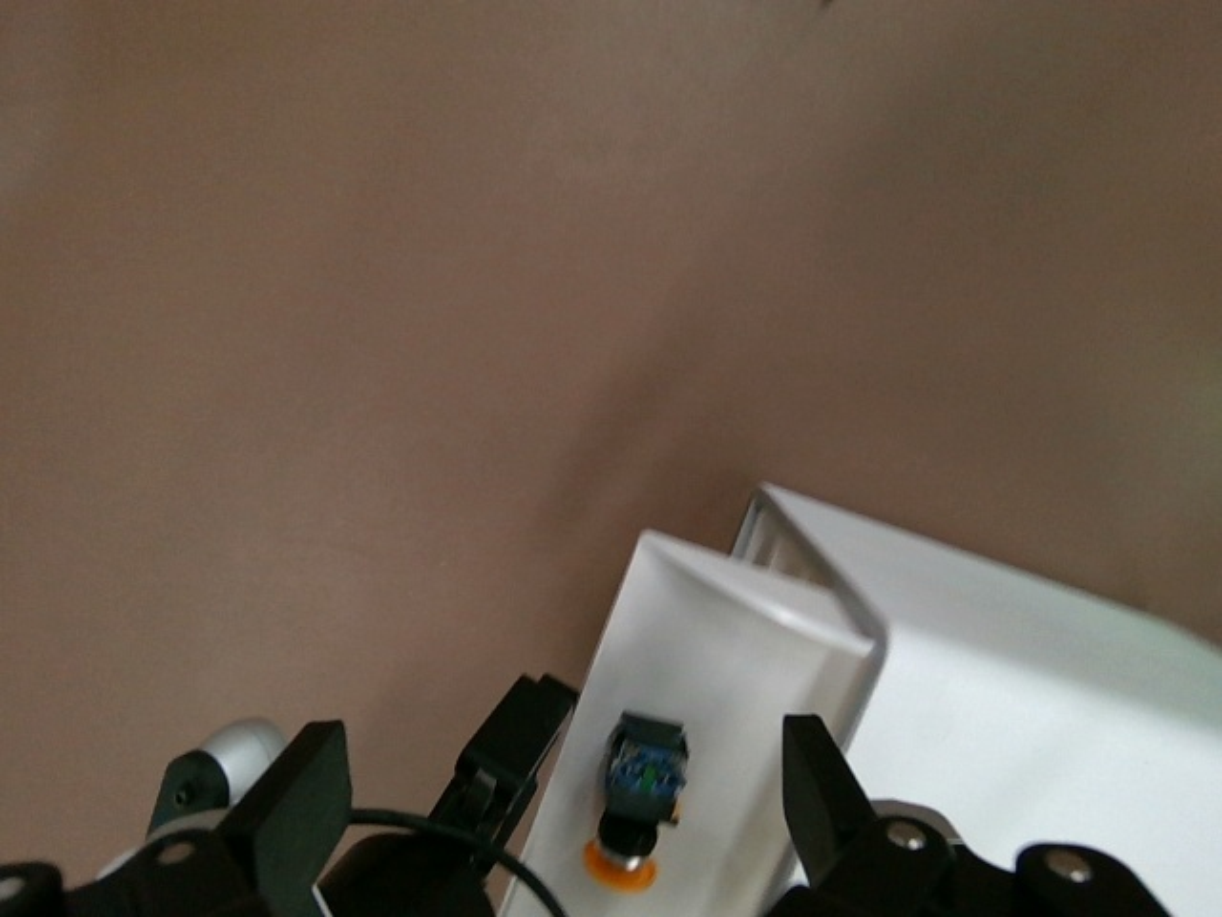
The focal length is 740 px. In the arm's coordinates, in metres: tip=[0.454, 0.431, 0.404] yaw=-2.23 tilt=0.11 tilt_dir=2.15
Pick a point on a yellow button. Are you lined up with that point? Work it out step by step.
Yellow button: pixel (640, 791)
Where the gripper would land: (616, 420)
Error right in the picture ≈ 0.017 m
Error up in the picture ≈ -0.143 m
Picture right, in the arm's axes = (cos(yaw), sin(yaw)) = (cos(-2.23), sin(-2.23)) = (-0.612, -0.790)
Picture up, in the arm's axes = (-sin(yaw), cos(yaw)) = (0.790, -0.612)
Move = error right × picture right + error up × picture up = 0.017 × (-0.612, -0.790) + (-0.143) × (0.790, -0.612) = (-0.123, 0.074) m
Target = tip + move = (0.454, 0.431) + (-0.123, 0.074) = (0.331, 0.505) m
Length of the move = √((-0.123)² + 0.074²) = 0.144 m
Lined up (within 0.02 m)? 0.144 ≥ 0.02, so no
